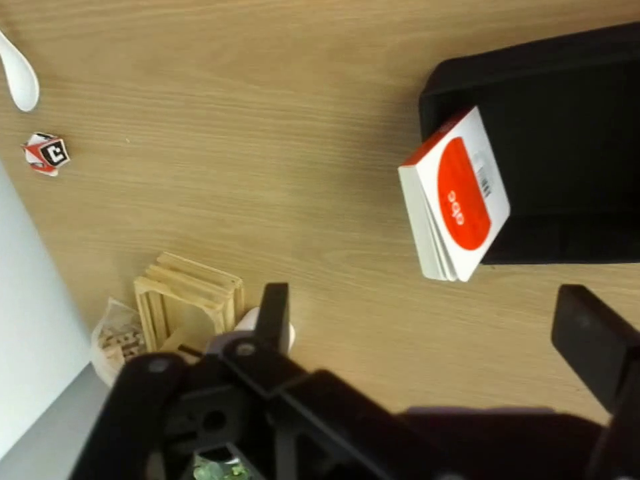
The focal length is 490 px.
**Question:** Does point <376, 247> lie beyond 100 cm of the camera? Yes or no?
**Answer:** no

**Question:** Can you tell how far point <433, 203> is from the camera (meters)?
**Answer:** 0.312 m

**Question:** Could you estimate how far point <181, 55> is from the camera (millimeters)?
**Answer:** 436 mm

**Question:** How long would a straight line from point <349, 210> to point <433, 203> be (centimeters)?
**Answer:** 15.6 cm

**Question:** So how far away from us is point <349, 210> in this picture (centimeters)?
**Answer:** 46.2 cm

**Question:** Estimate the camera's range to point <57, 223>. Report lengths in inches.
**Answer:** 25.6 in

